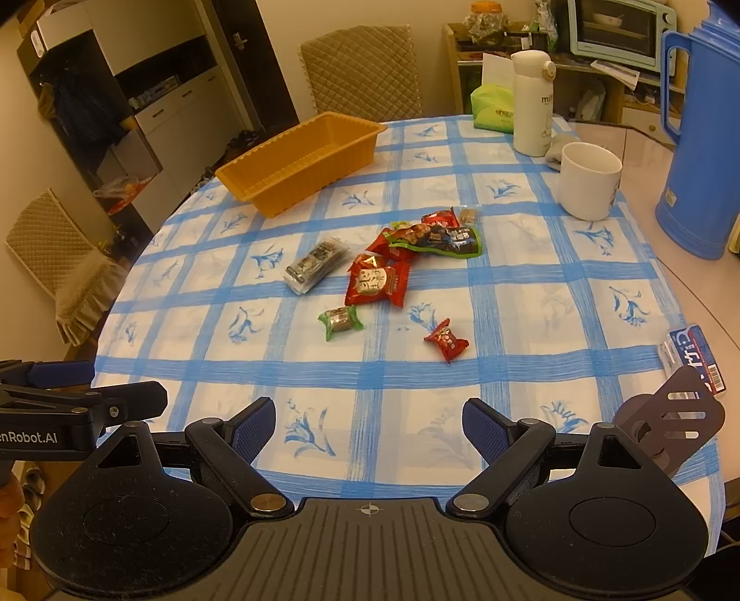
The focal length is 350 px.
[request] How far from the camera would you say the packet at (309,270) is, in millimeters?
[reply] 402 mm
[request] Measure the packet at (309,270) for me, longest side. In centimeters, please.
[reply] 8.5 cm
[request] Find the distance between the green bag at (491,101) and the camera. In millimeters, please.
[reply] 531 mm
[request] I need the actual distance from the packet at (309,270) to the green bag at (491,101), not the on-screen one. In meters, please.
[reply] 0.484 m
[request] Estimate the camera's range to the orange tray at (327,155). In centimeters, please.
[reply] 49.0 cm
